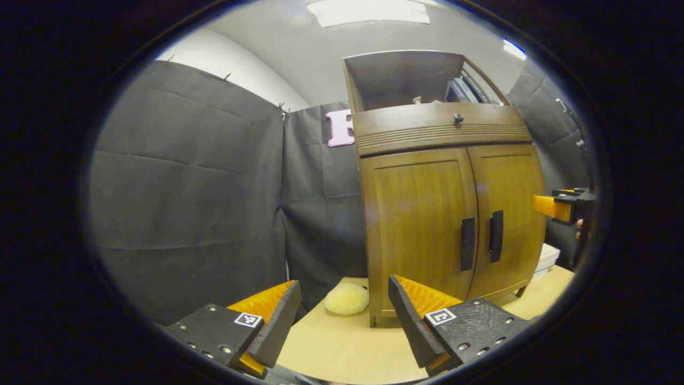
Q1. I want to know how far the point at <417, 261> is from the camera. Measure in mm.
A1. 337 mm, roughly.

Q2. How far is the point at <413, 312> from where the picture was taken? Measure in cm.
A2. 8 cm from the camera.

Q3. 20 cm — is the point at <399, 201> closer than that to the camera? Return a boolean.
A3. false

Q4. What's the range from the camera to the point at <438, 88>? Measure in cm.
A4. Its depth is about 59 cm.

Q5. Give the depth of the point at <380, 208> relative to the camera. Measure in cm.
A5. It's roughly 38 cm from the lens.

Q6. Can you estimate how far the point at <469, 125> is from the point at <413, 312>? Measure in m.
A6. Roughly 0.43 m in a straight line.

